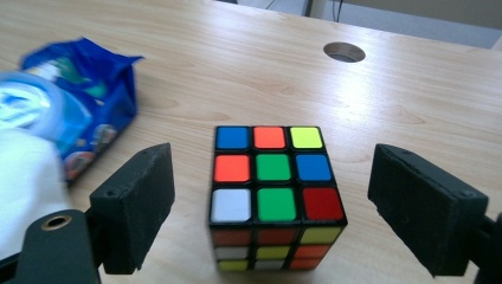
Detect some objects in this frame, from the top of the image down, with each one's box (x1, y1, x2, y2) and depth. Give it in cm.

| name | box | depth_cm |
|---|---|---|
| blue wet wipes pack | [0, 38, 142, 181] | 21.7 |
| rubik's cube | [208, 127, 347, 271] | 10.7 |
| white cloth | [0, 129, 71, 260] | 12.8 |

